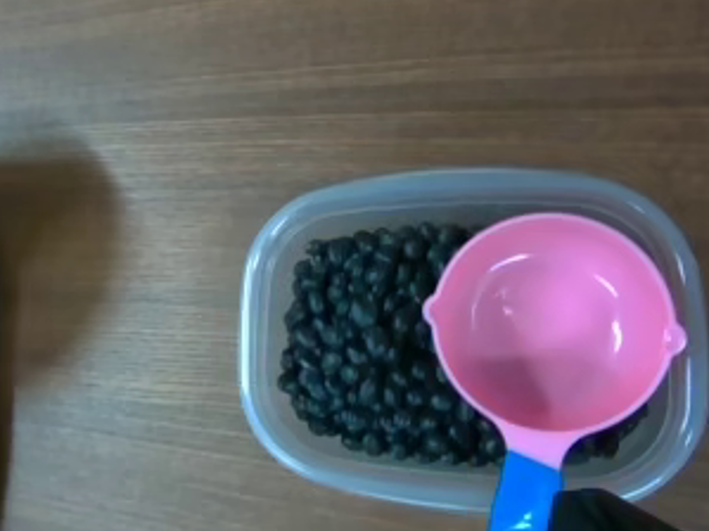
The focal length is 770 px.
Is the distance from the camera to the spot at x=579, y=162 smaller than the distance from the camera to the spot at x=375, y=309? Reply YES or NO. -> NO.
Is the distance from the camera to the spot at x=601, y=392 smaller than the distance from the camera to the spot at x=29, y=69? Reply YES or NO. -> YES.
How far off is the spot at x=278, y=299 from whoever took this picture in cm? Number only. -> 31.8
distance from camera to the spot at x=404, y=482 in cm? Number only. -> 29.9
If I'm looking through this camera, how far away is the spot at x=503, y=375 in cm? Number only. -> 29.3
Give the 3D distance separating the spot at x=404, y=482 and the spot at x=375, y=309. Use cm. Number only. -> 6.6
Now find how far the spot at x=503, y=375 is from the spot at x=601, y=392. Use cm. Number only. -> 3.1
